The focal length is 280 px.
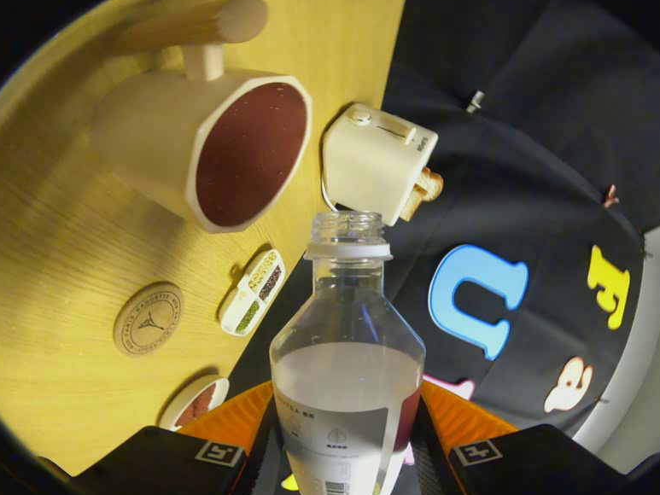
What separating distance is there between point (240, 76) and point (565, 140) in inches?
47.04

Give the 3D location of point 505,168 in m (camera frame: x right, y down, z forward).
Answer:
(0.605, -0.332, 0.810)

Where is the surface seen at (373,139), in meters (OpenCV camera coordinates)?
(0.059, -0.178, 0.370)

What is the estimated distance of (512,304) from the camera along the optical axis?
0.65 meters

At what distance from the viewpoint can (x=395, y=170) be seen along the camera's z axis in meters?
0.37

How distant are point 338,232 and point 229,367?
0.45m

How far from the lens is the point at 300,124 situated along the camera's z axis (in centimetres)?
11.7

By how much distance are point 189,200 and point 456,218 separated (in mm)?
779

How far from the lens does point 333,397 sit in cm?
8.0

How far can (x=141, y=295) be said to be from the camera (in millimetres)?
181

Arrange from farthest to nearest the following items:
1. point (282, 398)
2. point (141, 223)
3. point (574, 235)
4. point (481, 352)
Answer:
point (574, 235) > point (481, 352) > point (141, 223) > point (282, 398)

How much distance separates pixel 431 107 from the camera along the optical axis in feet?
2.87

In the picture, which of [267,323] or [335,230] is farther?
[267,323]

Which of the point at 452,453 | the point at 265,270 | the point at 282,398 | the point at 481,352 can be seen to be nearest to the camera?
the point at 452,453

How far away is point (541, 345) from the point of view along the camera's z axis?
1.996ft

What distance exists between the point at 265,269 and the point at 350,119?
279 mm

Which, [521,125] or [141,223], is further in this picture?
[521,125]

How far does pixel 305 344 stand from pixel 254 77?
0.10 metres

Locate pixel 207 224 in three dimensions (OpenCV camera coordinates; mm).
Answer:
(-43, -10, 90)

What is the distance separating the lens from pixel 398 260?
0.70 metres

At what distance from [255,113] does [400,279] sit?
0.63 metres

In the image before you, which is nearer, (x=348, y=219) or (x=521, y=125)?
(x=348, y=219)

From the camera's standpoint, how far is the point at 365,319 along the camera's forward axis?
9.3cm
